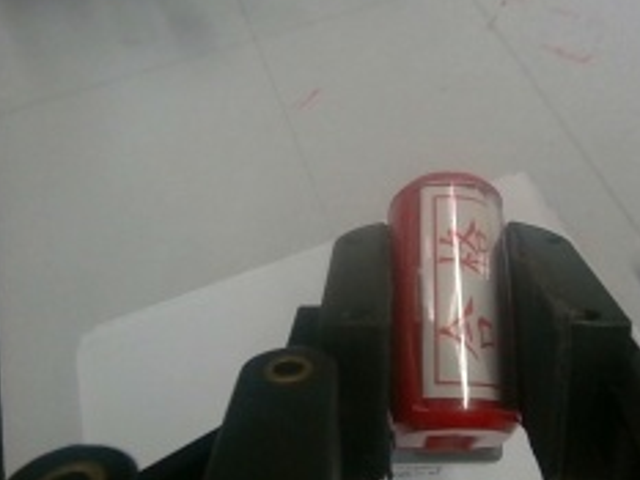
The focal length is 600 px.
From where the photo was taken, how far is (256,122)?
226mm

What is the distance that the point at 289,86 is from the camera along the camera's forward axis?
0.23 meters

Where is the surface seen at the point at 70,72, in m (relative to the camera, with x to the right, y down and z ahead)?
(-0.098, -0.067, 0.251)

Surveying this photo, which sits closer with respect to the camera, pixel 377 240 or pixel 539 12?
pixel 377 240

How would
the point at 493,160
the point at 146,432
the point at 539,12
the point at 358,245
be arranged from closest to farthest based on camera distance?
the point at 358,245, the point at 146,432, the point at 493,160, the point at 539,12

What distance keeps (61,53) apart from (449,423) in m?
0.24

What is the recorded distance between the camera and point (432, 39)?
23.7 cm

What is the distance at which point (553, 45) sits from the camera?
8.91 inches

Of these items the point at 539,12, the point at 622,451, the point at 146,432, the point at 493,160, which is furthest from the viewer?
the point at 539,12

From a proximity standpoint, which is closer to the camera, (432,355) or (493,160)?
(432,355)

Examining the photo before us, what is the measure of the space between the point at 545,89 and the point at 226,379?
15.3 cm

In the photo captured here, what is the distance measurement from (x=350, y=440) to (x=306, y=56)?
0.19 m

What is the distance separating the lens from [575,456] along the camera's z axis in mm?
72

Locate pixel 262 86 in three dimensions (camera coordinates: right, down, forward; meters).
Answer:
(-0.021, -0.059, 0.235)

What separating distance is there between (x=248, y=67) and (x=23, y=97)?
88 mm

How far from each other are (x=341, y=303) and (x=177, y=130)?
0.542 ft

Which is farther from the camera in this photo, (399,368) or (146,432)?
(146,432)

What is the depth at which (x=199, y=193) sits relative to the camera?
8.38 inches

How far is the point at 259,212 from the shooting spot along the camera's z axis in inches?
8.09

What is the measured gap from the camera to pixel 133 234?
207 millimetres

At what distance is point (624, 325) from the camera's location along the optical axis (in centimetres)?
6.9

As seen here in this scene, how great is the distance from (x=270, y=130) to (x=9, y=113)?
103 millimetres

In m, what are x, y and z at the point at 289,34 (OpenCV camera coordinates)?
(-0.012, -0.084, 0.248)
